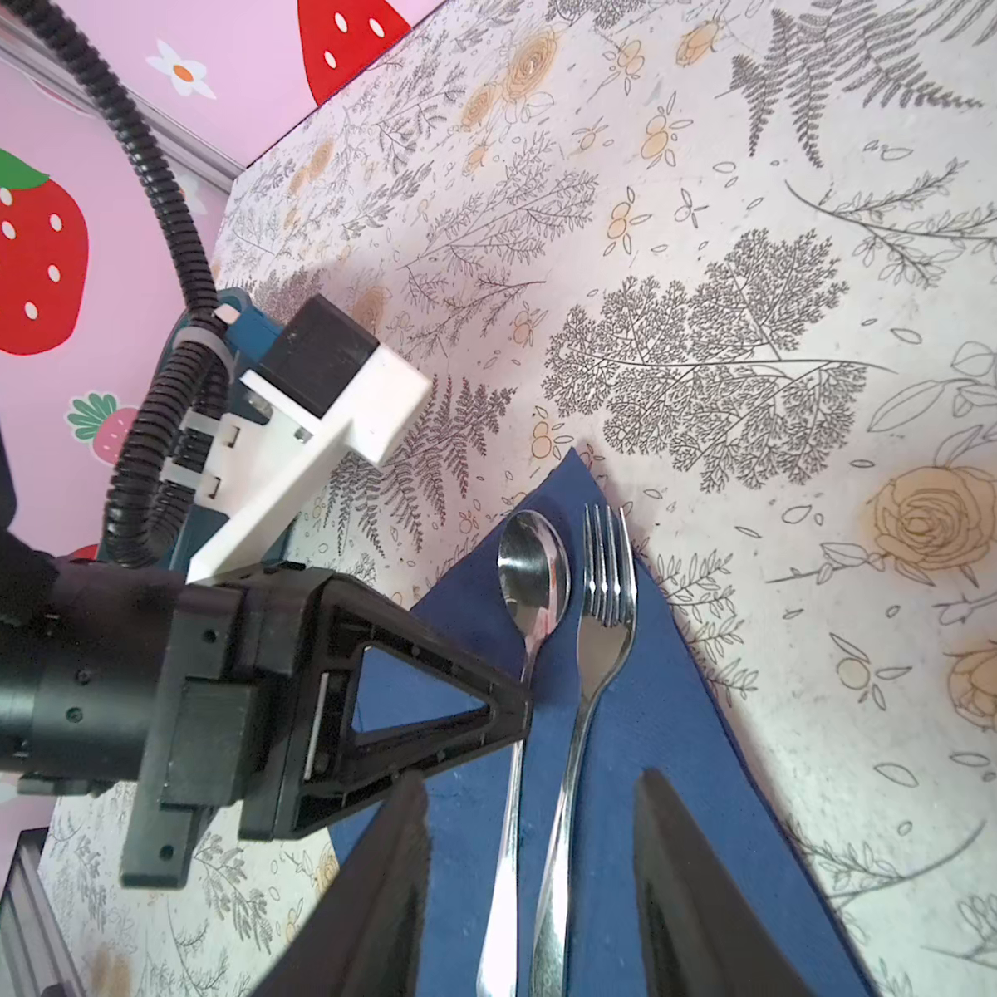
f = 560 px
Is the navy paper napkin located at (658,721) left or right of the gripper, and by how much? Report lengths in centimetres. A rough figure will do. Tell me briefly. -> Something like 4 cm right.
How far from the tips of my gripper is the fork? Report lengths in centimetres. A rough figure will do. Tell me briefly. -> Something like 11 cm.
Would a 20 cm advance of the TCP along its approach vector fall short of the spoon? -> No
How far ahead along the tool axis is the navy paper napkin from the TCP? Report lengths in centimetres. A rough figure will do. Answer in a sentence. -> I'd say 7 cm.
